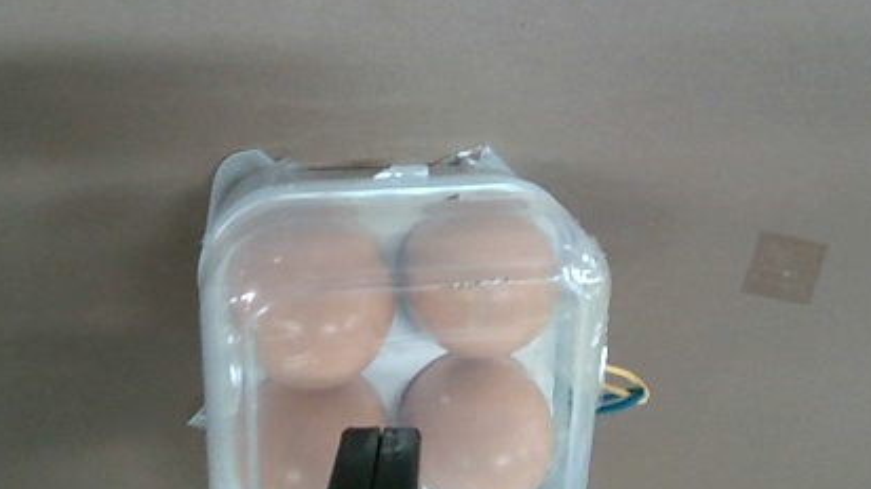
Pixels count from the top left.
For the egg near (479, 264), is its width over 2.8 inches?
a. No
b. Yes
a.

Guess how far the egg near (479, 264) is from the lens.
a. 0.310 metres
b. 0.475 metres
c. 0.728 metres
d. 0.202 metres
d.

